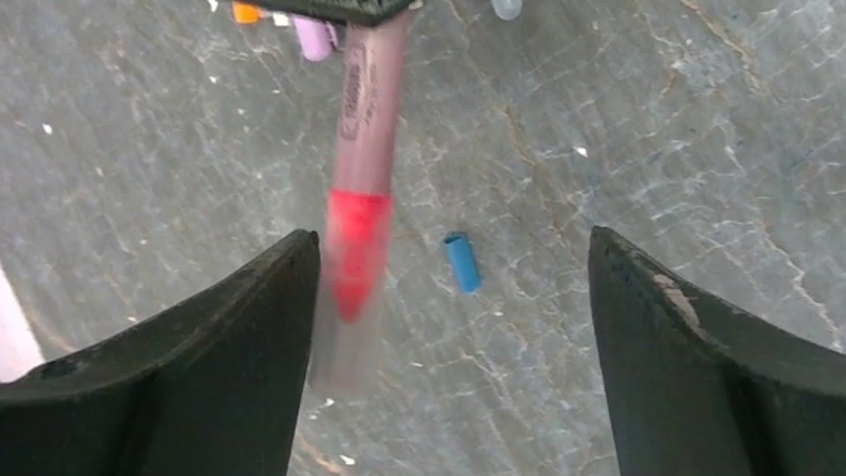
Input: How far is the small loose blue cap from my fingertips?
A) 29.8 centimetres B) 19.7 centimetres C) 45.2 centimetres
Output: B)
